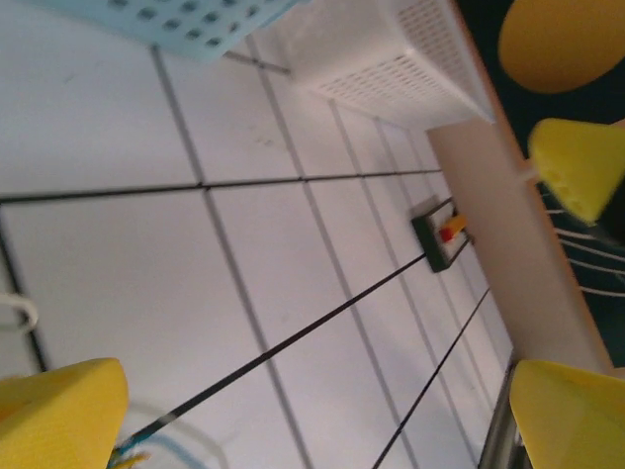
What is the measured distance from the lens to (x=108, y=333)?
0.15 meters

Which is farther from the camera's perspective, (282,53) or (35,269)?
(282,53)

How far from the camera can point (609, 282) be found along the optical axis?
0.58 metres

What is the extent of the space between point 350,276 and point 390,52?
0.543 feet

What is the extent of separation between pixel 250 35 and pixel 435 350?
330 millimetres

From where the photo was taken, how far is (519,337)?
661 mm

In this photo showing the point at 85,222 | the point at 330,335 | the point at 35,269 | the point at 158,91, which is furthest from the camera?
the point at 330,335

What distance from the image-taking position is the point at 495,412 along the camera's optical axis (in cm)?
45.4

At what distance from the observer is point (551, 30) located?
58.2 cm

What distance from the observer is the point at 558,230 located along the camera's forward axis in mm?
612

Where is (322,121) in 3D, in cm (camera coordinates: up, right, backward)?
(10.4, 1.0, -36.0)

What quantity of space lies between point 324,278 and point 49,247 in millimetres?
173

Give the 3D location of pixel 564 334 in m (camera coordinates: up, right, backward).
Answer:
(-0.162, 0.406, -0.625)

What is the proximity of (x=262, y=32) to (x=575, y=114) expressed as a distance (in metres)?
0.50

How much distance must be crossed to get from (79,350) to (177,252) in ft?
0.20

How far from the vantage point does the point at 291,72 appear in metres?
0.34

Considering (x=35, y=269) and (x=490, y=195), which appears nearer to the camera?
(x=35, y=269)

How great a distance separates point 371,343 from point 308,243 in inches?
3.66

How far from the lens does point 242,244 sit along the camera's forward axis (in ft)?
0.75

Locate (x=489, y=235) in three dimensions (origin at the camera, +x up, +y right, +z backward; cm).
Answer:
(-0.3, 30.1, -66.5)

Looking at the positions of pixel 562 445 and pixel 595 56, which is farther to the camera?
pixel 595 56

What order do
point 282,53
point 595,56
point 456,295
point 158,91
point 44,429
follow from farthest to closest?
point 595,56
point 456,295
point 282,53
point 158,91
point 44,429

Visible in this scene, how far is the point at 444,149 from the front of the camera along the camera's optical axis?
68.4cm
